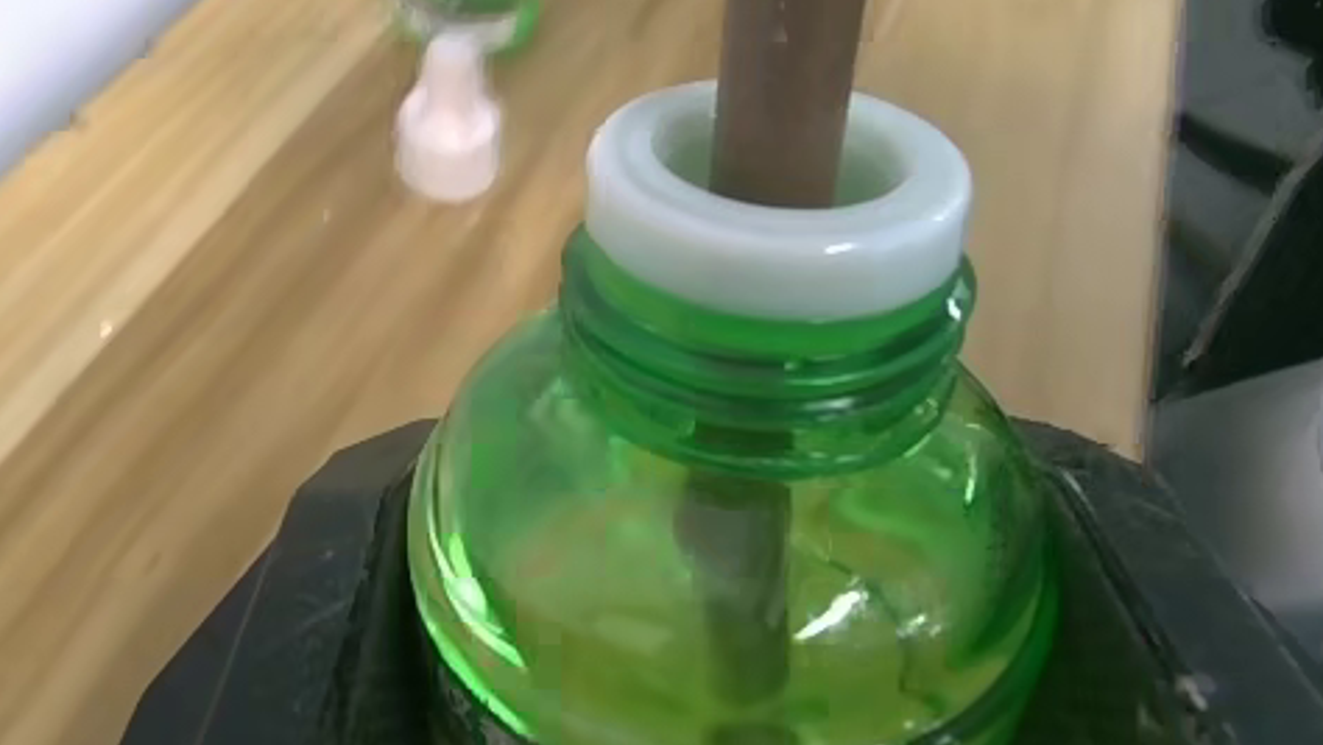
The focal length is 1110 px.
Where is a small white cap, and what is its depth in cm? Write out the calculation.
Pixel: (447, 124)
Edge pixels: (449, 34), (449, 202)
Apparent size = 202 - 34 = 168 px
Actual size: about 4.4 cm
Depth = focal length * actual size / apparent size = 1110 * 4.4 / 168 = 29.1 cm
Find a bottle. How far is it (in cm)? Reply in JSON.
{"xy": [732, 445], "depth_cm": 6.3}
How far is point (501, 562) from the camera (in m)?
0.068
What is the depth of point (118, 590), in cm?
22.1
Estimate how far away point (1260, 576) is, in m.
0.320
